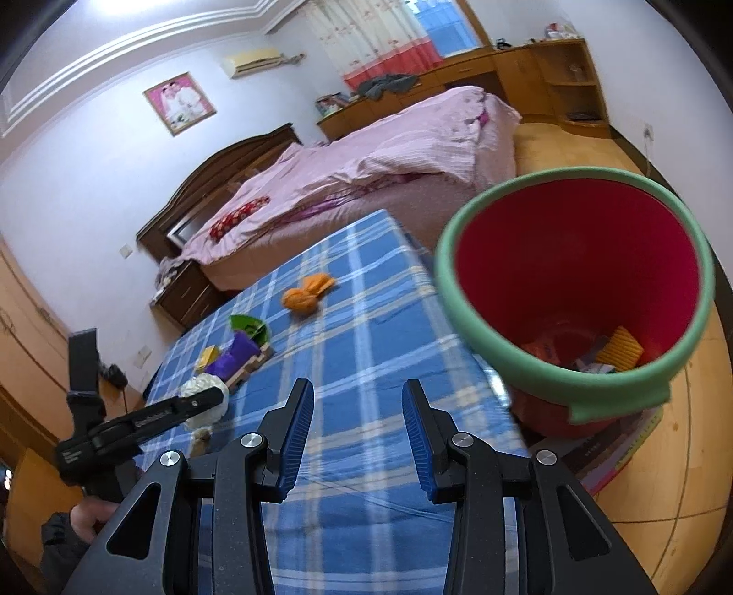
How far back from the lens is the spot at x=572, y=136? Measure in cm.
about 141.1cm
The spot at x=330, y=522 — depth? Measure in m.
about 0.142m
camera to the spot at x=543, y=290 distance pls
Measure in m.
about 0.311m
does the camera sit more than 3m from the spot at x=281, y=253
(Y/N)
N
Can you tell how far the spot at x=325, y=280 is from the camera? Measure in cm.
about 33.8cm
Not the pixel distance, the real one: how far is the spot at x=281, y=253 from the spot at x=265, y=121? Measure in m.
about 2.360m
